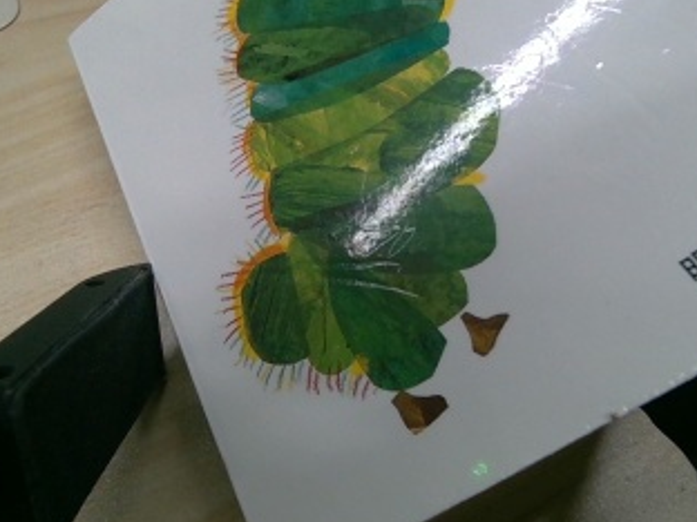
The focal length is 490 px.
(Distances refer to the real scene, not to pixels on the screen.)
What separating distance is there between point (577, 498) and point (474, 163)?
69 mm

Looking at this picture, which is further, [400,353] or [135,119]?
[135,119]

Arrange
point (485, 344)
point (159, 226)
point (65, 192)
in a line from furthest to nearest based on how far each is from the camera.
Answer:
point (65, 192) > point (159, 226) > point (485, 344)

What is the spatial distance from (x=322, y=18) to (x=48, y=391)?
0.070 m

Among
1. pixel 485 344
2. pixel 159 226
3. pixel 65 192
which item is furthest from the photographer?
pixel 65 192

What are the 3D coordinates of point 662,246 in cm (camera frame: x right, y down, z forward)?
(4.2, -0.2, 6.4)

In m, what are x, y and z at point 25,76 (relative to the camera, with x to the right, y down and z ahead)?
(-0.089, -0.051, 0.133)

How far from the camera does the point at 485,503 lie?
0.092m

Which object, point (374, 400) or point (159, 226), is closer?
point (374, 400)

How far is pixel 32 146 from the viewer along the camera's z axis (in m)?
0.122

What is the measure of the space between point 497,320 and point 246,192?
0.144 ft

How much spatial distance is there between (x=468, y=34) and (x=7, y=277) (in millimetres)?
107

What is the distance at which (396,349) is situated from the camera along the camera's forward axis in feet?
0.215

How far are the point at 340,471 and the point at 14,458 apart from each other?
39mm

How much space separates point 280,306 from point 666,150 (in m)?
0.059

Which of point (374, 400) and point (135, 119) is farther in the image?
point (135, 119)

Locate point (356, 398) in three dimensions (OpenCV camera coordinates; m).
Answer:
(0.001, 0.019, 0.066)

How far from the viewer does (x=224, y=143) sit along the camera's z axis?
0.084 m

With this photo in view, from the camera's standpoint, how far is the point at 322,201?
0.242 ft

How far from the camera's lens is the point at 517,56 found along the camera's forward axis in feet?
0.252

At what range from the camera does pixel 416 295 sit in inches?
2.60

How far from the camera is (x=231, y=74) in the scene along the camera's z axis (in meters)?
0.087

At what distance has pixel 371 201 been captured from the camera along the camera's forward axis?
71mm
